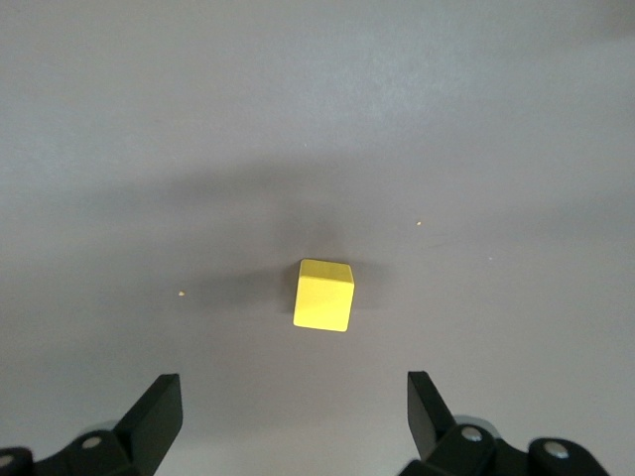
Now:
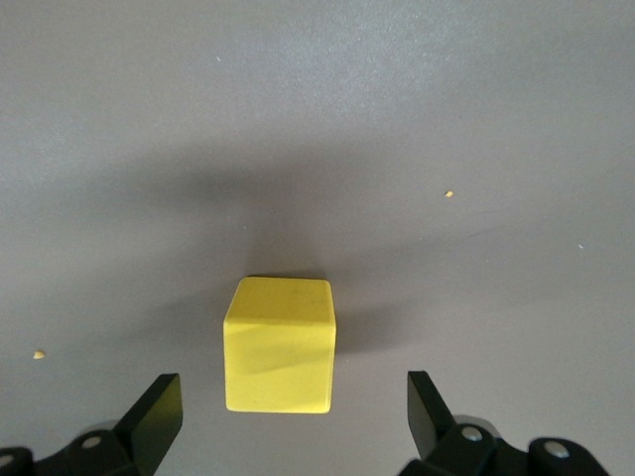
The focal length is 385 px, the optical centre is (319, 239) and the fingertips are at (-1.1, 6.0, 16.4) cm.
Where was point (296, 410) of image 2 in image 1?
[328, 328]
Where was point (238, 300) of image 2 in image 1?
[303, 268]
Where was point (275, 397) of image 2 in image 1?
[319, 320]
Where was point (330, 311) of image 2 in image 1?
[351, 279]
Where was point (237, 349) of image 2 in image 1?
[303, 292]
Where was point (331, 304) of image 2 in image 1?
[352, 277]
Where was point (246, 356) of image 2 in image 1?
[307, 296]
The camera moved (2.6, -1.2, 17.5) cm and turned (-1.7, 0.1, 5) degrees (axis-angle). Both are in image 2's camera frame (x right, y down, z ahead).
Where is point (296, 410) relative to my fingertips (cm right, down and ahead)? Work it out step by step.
In image 1: (328, 328)
Lens distortion: small
With the camera's turn undone = (328, 328) rotated by (1.7, -0.1, -5) degrees = (334, 315)
Shift in y = 315 - 410 = -95 px
Pixels from centre = 315 - 239 = 76 px
Depth = (focal length · move down - pixels from centre · move ahead) / shift = (385 · (-1.2) - 76 · 17.5) / (-95) = (-462 - 1330) / (-95) = -1792 / (-95) = 18.9 cm
Right of the camera = (x - centre x) · depth / focal length = (296 - 319) · 18.9 / 385 = -1.1 cm
Down from the camera = (y - centre y) · depth / focal length = (410 - 239) · 18.9 / 385 = 8.4 cm
Offset = (right, down, depth) - fingertips = (-1.1, 8.4, 18.9) - (-1.1, 6.0, 16.4) = (0.0, 2.4, 2.5) cm
Between the fingers? no
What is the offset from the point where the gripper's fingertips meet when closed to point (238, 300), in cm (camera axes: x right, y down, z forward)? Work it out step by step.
In image 1: (303, 268)
Lens distortion: small
With the camera's turn undone = (303, 268) rotated by (1.7, -0.1, -5) degrees = (304, 258)
Shift in x = 304 - 238 = 66 px
Pixels from centre = 304 - 319 = -15 px
Depth = (focal length · move right - pixels from centre · move ahead) / shift = (385 · 2.6 - (-15) · 17.5) / 66 = (1001 - (-262.5)) / 66 = 1263.5 / 66 = 19.1 cm
Right of the camera = (x - centre x) · depth / focal length = (238 - 319) · 19.1 / 385 = -4.0 cm
Down from the camera = (y - centre y) · depth / focal length = (300 - 239) · 19.1 / 385 = 3.0 cm
Offset = (right, down, depth) - fingertips = (-4.0, 3.0, 19.1) - (-1.1, 6.0, 16.4) = (-2.9, -3.0, 2.7) cm
Between the fingers? no
